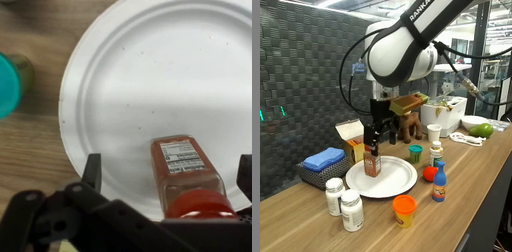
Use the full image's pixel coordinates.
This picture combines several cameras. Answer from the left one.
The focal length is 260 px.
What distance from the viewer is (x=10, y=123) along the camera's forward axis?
0.242 meters

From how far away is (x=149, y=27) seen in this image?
0.206m

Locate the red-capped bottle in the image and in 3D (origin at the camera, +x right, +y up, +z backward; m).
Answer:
(182,161), at (0.043, -0.027, -0.198)

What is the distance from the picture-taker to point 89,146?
240 mm

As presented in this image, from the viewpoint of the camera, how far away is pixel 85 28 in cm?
21.4

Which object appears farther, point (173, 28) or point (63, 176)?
point (63, 176)

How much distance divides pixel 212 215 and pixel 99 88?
0.139m

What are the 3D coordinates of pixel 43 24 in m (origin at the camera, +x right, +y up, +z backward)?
(-0.069, 0.084, -0.213)

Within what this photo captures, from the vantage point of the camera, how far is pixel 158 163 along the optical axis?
20.7 centimetres

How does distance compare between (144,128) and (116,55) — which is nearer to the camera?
(116,55)

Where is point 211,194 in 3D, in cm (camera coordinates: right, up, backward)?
(5.3, -4.3, -16.1)

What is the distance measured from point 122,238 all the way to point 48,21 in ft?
0.623

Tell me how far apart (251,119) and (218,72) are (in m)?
0.057

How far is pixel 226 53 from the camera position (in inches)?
8.65

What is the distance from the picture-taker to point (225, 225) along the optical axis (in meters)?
0.094

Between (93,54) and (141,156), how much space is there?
0.110 meters

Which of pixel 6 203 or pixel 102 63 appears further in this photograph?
pixel 6 203

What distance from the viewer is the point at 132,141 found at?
0.250 m
